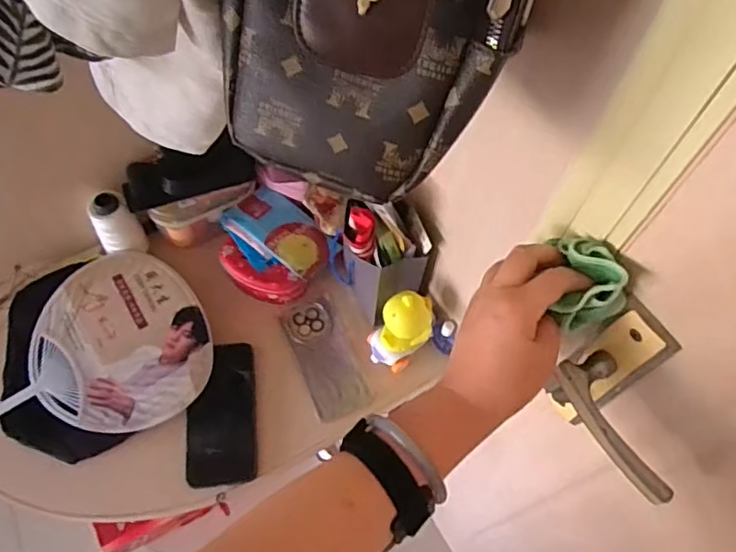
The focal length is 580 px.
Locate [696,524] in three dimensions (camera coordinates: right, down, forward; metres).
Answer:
(0.265, 0.200, 0.483)

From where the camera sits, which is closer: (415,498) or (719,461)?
(415,498)

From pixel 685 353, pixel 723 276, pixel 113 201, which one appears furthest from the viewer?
pixel 113 201

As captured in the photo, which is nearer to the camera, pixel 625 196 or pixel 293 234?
pixel 625 196

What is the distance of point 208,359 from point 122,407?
0.345 feet

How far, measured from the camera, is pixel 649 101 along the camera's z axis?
0.335 metres

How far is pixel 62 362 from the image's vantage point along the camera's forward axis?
0.687 m

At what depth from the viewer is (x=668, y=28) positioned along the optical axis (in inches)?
11.95

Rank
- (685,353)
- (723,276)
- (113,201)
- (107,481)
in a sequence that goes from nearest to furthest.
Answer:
(723,276) < (685,353) < (113,201) < (107,481)

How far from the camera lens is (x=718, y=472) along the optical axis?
43.3 cm

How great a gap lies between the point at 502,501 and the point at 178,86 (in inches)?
28.39

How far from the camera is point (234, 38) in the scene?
30.8 centimetres

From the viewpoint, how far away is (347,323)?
2.503 feet

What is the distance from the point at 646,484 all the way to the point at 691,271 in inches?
6.18

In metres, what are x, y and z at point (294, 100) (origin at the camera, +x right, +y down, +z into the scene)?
(-0.039, -0.093, 0.307)

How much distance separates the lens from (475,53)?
27.3 cm

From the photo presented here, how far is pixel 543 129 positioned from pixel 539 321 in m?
0.143

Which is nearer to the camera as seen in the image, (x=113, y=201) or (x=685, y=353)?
(x=685, y=353)

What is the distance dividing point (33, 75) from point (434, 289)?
47.9 cm

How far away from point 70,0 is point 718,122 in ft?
1.108

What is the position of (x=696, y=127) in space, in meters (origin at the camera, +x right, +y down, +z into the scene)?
(0.180, -0.081, 0.319)

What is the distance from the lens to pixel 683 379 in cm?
41.7

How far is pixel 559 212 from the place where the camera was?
452 mm
